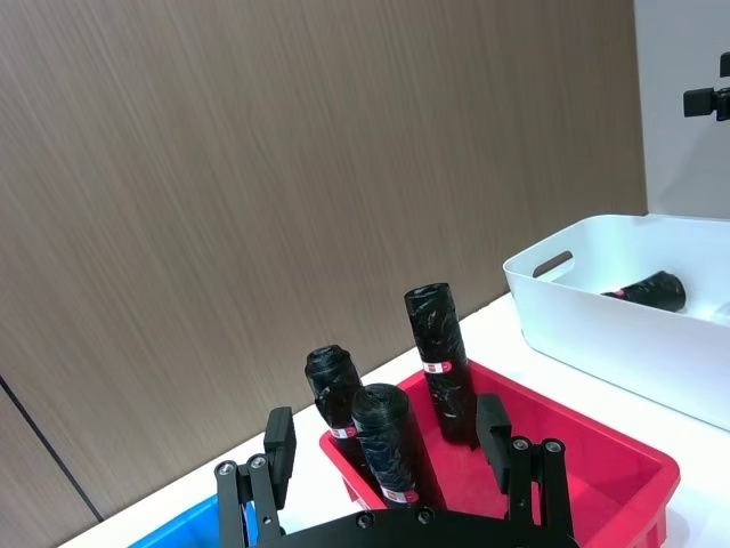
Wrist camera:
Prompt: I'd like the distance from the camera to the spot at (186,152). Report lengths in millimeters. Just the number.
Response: 486

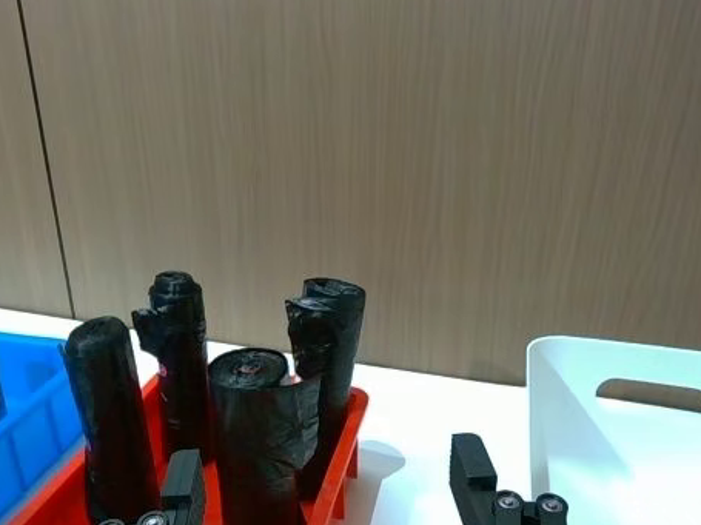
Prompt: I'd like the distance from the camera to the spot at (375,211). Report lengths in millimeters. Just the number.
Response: 602

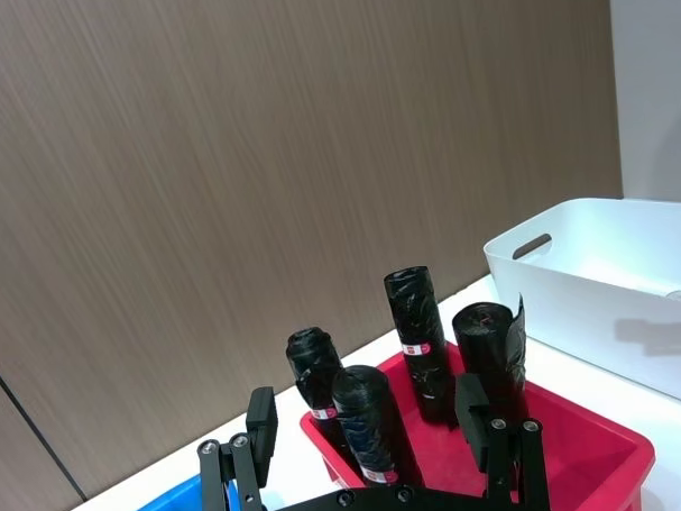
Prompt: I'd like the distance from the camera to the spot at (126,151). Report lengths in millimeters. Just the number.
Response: 472

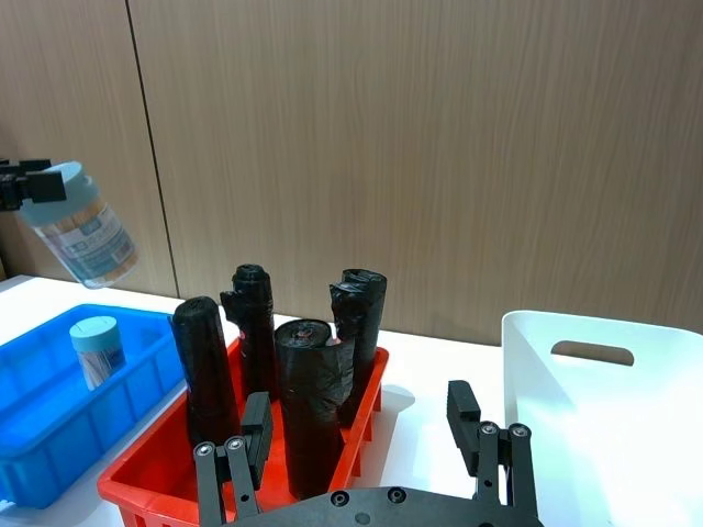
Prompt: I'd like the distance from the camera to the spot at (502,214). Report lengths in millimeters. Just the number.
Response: 550

